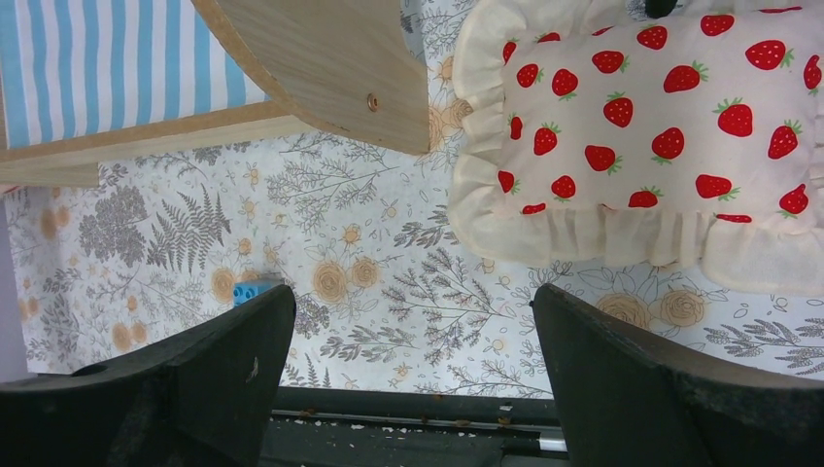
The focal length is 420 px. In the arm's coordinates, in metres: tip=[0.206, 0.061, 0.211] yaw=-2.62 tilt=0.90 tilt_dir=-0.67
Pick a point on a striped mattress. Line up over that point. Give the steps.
Striped mattress: at (116, 63)
Spot straight below the gripper: (517, 248)
Error right in the picture ≈ -0.368 m
Error up in the picture ≈ 0.170 m
Picture right, in the arm's axes = (cos(yaw), sin(yaw)) = (cos(-2.62), sin(-2.62)) = (-0.867, -0.498)
Picture up, in the arm's axes = (-sin(yaw), cos(yaw)) = (0.498, -0.867)
Move = error right × picture right + error up × picture up = -0.368 × (-0.867, -0.498) + 0.170 × (0.498, -0.867) = (0.404, 0.036) m
New position = tip + move = (0.206, 0.061) + (0.404, 0.036) = (0.610, 0.097) m
Length of the move = √(0.404² + 0.036²) = 0.406 m
Lined up already (within 0.02 m)? 0.406 ≥ 0.02, so no
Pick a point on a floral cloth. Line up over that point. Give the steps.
Floral cloth: at (313, 208)
Spot straight below the gripper: (517, 248)
Error right in the picture ≈ -0.207 m
Error up in the picture ≈ 0.031 m
Picture right, in the arm's axes = (cos(yaw), sin(yaw)) = (cos(-2.62), sin(-2.62)) = (-0.867, -0.498)
Picture up, in the arm's axes = (-sin(yaw), cos(yaw)) = (0.498, -0.867)
Move = error right × picture right + error up × picture up = -0.207 × (-0.867, -0.498) + 0.031 × (0.498, -0.867) = (0.195, 0.076) m
New position = tip + move = (0.206, 0.061) + (0.195, 0.076) = (0.401, 0.137) m
Length of the move = √(0.195² + 0.076²) = 0.209 m
Lined up already (within 0.02 m)? 0.209 ≥ 0.02, so no
